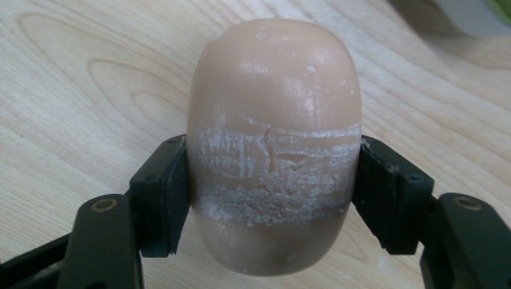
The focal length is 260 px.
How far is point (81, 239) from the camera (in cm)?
5.5
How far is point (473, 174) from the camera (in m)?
0.141
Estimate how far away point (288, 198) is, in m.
0.077
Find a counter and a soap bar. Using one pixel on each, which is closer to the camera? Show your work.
Counter: at (78, 72), depth: about 11.3 cm
Soap bar: at (275, 145), depth: about 7.3 cm
Comparison: 7.3 < 11.3
Answer: soap bar
